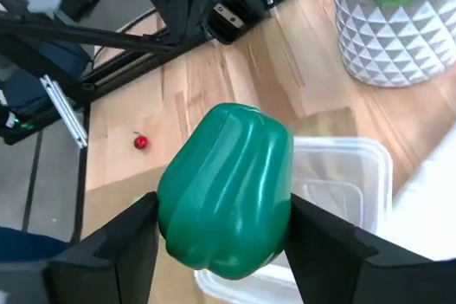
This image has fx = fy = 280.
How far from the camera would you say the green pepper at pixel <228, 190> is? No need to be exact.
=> 9 centimeters
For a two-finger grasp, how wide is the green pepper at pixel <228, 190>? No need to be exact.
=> 4 centimeters
